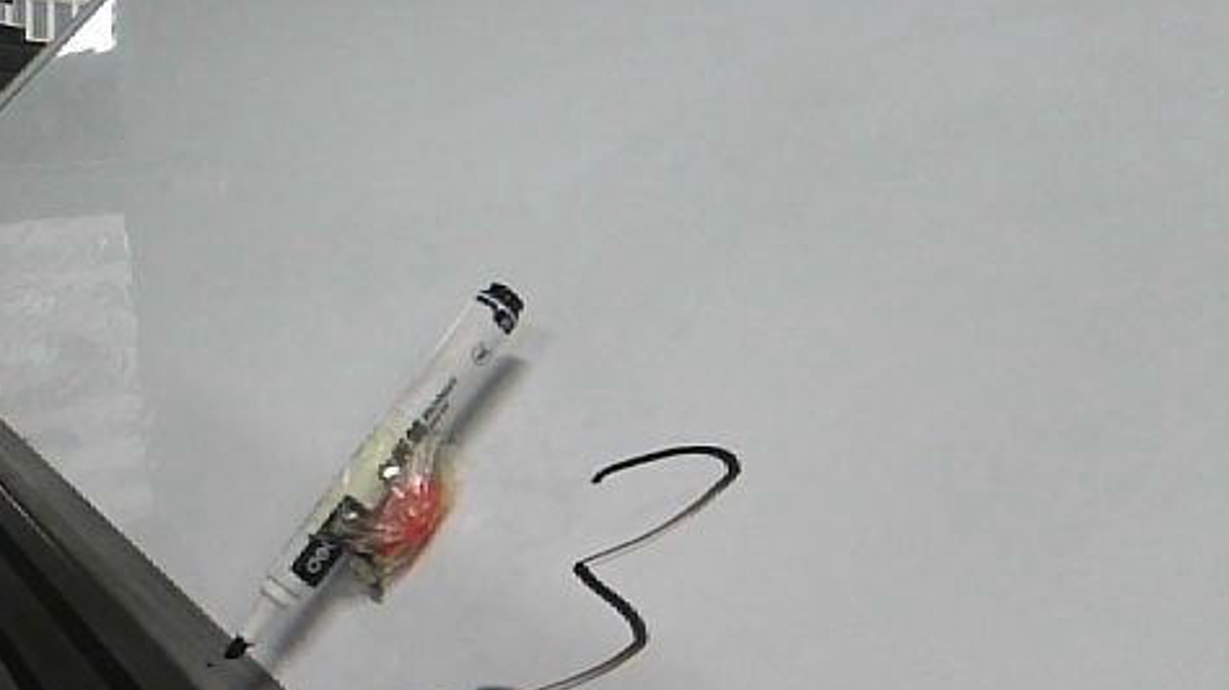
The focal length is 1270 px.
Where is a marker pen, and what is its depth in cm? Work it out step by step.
Position in the image: (465, 354)
Opposite edges: (234, 658), (513, 293)
Size in the image = sqrt((513 - 234)**2 + (658 - 293)**2) = 459 px
Real size ~ 13.5 cm
Depth = focal length * real size / size in the image = 1270 * 13.5 / 459 = 37.4 cm
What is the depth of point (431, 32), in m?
0.56
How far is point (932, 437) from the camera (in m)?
0.30
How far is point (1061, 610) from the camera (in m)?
0.26
